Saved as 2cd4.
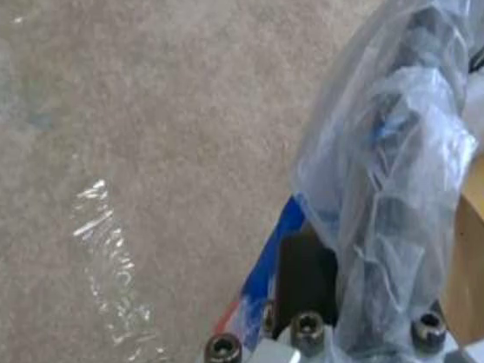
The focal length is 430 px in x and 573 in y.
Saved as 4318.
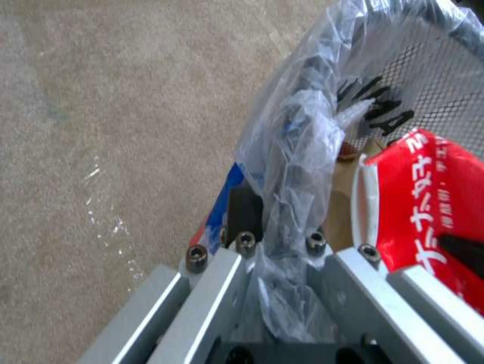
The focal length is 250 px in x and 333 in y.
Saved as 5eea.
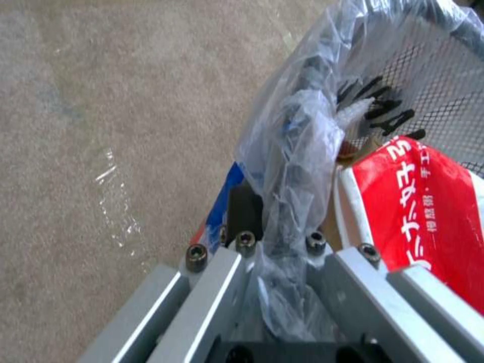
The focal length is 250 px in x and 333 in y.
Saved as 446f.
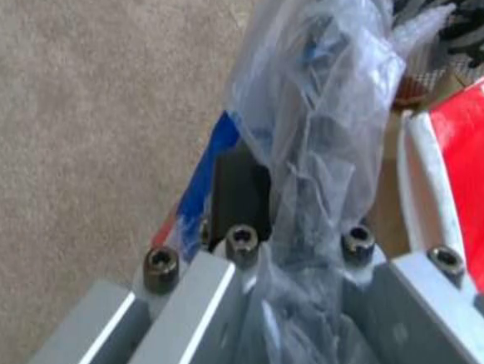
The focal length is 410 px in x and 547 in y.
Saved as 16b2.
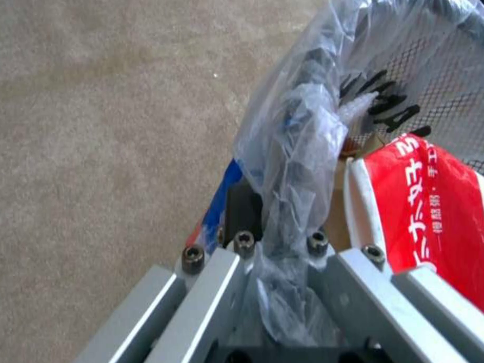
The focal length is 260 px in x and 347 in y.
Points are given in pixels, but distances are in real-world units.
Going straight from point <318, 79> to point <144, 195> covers forty-four centimetres.
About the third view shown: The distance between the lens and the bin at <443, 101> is sixteen centimetres.
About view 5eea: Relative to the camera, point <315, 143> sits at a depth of ten centimetres.
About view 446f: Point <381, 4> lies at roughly ten centimetres from the camera.
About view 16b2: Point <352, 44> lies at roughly twelve centimetres from the camera.
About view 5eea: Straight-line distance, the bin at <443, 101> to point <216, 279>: seventeen centimetres.
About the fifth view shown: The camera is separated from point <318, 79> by ten centimetres.
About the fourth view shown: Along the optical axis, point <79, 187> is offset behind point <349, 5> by thirty-four centimetres.
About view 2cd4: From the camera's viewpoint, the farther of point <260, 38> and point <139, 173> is point <260, 38>.
